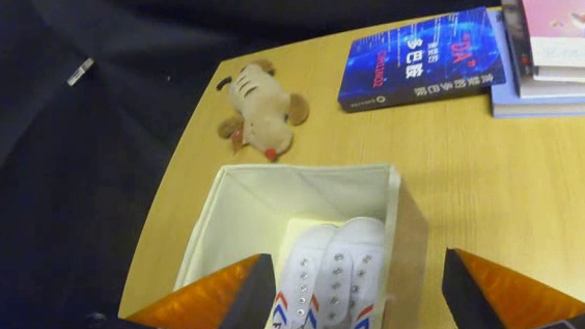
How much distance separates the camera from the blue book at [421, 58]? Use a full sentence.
In camera coordinates, the blue book at [421, 58] has a depth of 0.486 meters.
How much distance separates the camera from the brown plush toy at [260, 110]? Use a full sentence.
In camera coordinates, the brown plush toy at [260, 110] has a depth of 0.599 meters.
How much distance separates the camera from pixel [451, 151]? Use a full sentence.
In camera coordinates, pixel [451, 151] has a depth of 0.439 meters.
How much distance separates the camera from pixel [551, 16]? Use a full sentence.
In camera coordinates, pixel [551, 16] has a depth of 0.356 meters.
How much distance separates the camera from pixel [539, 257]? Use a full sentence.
In camera coordinates, pixel [539, 257] has a depth of 0.297 meters.
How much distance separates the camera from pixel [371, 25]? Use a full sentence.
In camera coordinates, pixel [371, 25] has a depth of 0.757 meters.
